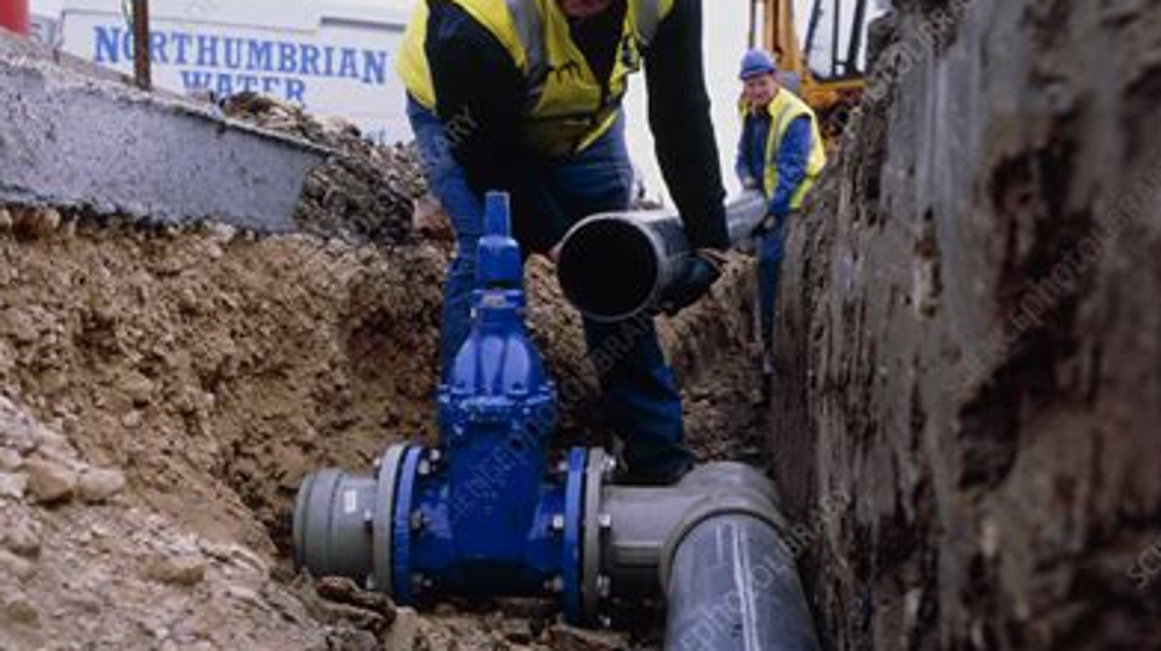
Looking at the picture, what's the actual width of the grey plastic pipe near (635,255) (m)?
0.20

